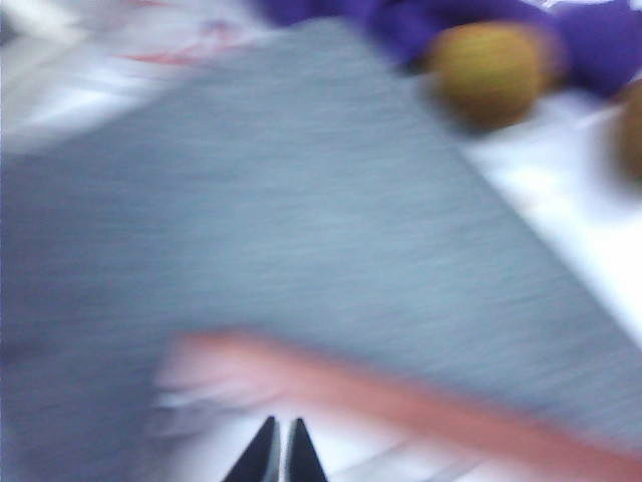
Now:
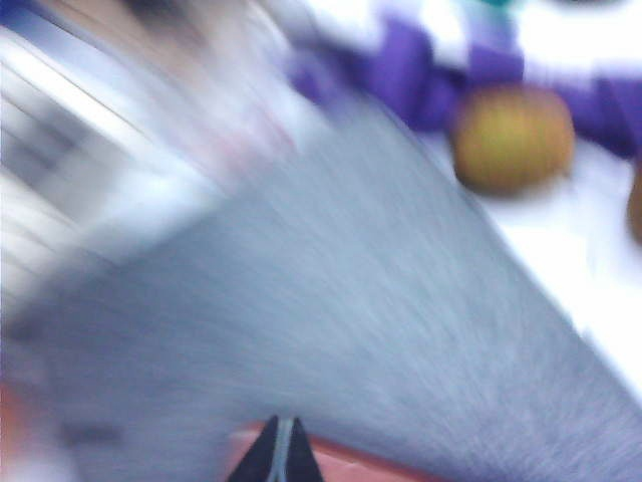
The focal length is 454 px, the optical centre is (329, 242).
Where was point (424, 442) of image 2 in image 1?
[429, 353]
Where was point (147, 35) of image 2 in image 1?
out of view
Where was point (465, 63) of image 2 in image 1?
out of view
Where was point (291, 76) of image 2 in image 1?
out of view
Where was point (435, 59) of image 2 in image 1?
out of view
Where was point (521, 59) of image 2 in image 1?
out of view
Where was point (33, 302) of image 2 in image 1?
out of view
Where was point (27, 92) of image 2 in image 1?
out of view
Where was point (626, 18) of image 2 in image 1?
out of view
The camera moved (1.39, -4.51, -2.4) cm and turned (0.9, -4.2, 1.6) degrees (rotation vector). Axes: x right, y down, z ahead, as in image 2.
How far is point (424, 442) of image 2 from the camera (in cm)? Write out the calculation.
Same point in image 1: (429, 353)
Lens distortion: small
Without the rotation = (429, 353) rotated by (-0.9, 4.2, -1.6) degrees = (468, 359)
Shift in y = 359 - 442 = -83 px
Pixels from centre = 359 - 242 = 117 px
Depth = (focal length * move down - pixels from centre * move ahead) / shift = (454 * (-4.51) - 117 * (-2.4)) / (-83) = (-2047.54 - (-280.8)) / (-83) = -1766.74 / (-83) = 21.3 cm
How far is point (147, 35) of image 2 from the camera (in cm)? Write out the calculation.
Same point in image 1: out of view, so can't triangulate
Depth by eye ≈ 34.8 cm
